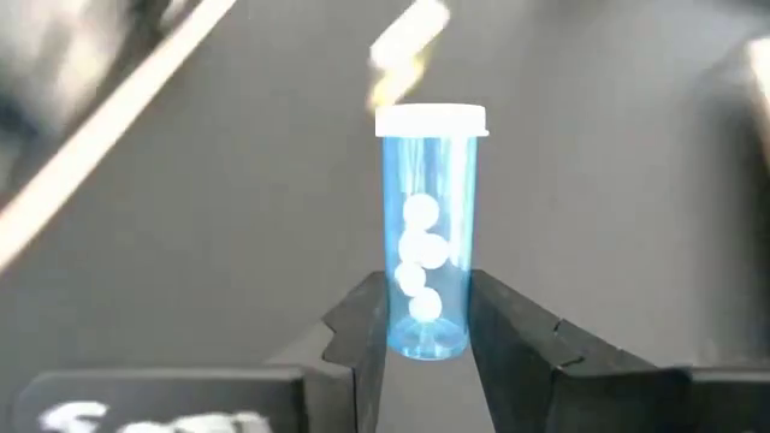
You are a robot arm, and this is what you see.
How long is the blue bottle at its longest point?
0.064m
depth from camera for the blue bottle
0.090m
Please work out how wide the blue bottle is.
0.023m
